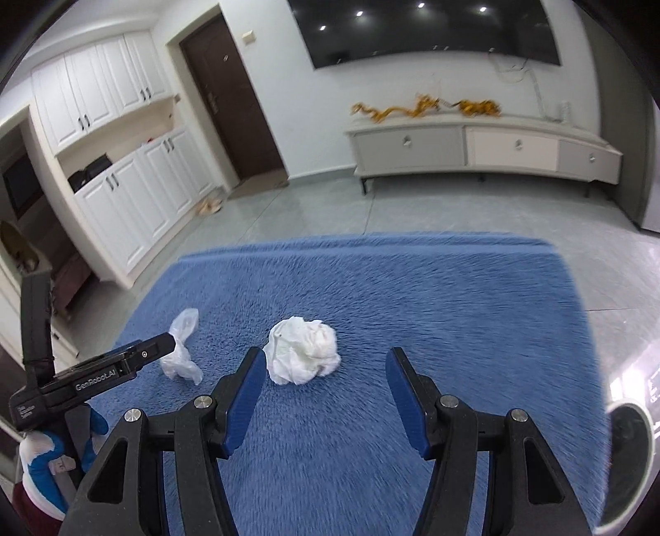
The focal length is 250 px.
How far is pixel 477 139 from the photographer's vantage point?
0.975 metres

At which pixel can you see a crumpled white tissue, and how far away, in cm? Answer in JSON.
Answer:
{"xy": [301, 351], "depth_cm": 17.5}

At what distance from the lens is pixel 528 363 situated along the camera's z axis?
0.134 m

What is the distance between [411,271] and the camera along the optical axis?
231 mm

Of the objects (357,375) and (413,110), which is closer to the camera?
(357,375)

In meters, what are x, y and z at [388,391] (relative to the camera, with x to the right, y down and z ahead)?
(0.043, 0.072, 0.161)

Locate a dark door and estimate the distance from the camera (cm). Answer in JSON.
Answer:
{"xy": [231, 107], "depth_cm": 195.3}

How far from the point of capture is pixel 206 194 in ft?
7.661

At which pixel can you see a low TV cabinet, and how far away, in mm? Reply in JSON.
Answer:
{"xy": [483, 149], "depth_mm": 1001}

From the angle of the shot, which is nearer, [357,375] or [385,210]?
[357,375]

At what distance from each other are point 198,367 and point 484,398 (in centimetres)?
23.2

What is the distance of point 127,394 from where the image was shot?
21.7cm

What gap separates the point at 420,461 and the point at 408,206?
4.167 ft

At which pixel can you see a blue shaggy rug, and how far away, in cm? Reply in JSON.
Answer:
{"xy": [454, 297], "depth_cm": 19.7}

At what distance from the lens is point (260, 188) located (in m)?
2.141

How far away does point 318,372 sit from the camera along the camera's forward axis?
0.585 ft

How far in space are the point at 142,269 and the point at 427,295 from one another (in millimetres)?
2249

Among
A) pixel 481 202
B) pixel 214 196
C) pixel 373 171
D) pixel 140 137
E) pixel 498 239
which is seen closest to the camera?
pixel 498 239

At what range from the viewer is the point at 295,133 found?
1.518 meters

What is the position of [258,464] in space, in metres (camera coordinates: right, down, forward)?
(-0.048, 0.126, 0.144)

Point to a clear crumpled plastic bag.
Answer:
(182, 351)

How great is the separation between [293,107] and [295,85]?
6.68 inches
